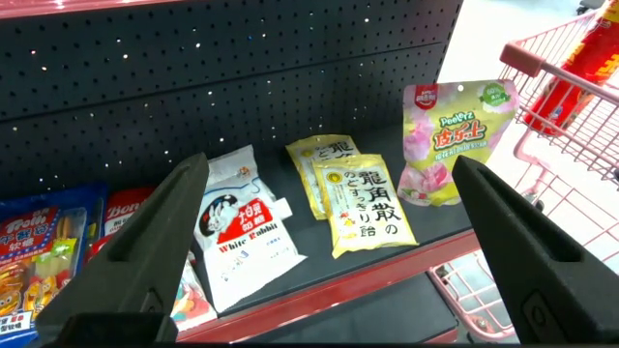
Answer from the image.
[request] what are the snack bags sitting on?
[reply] a dark store-style shelf with a red front edge
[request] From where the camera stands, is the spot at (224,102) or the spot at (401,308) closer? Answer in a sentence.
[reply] Between the spot at (224,102) and the spot at (401,308), the one closer to the camera is the spot at (224,102).
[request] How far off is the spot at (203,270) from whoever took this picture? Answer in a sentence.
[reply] The photo places the spot at (203,270) at a depth of 44.6 cm.
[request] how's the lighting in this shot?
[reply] bright, a bit washed out at top right
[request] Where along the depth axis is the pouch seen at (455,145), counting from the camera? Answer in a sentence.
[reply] The camera is separated from the pouch seen at (455,145) by 48.3 cm.
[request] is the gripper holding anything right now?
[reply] it doesn't look like it
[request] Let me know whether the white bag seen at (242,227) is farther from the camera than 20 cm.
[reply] Yes
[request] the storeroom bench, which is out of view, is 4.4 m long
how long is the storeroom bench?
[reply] 4.4 m
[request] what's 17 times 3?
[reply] 51
